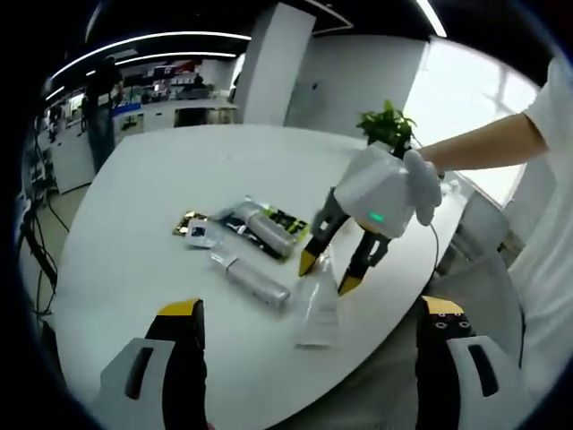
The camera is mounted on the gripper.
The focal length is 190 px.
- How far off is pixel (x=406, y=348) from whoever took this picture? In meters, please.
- 0.199 m
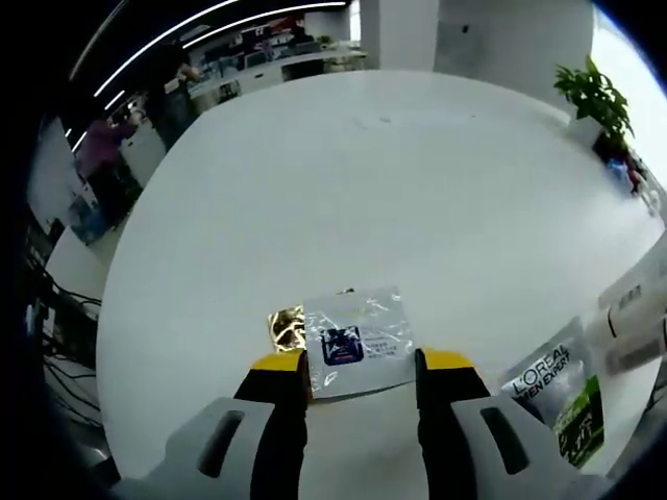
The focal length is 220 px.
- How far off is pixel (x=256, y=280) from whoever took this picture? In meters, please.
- 0.156 m
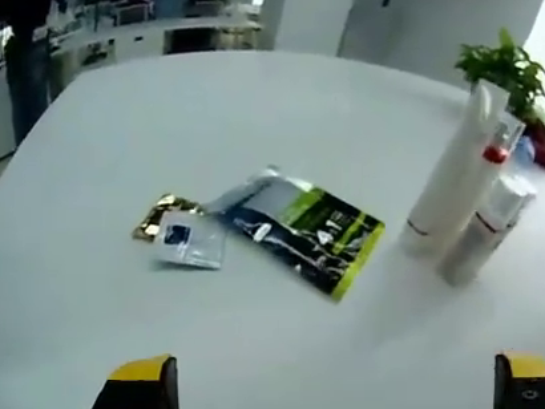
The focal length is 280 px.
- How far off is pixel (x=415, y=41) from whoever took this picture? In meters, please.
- 2.226 m
